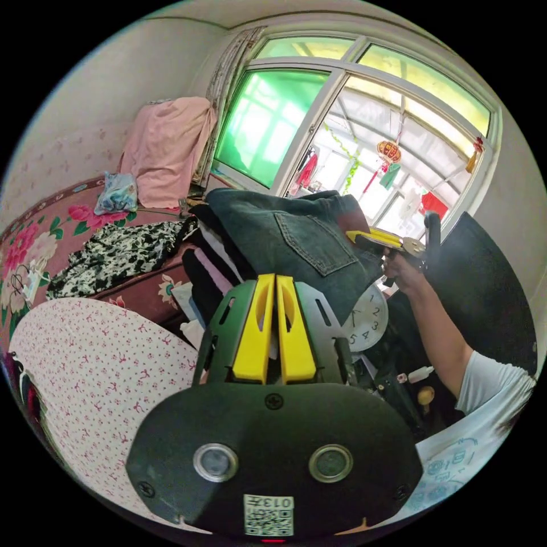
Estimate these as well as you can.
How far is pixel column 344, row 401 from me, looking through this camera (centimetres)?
4.4cm
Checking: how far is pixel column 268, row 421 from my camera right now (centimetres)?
4.0cm
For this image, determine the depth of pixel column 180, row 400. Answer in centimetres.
4.2cm
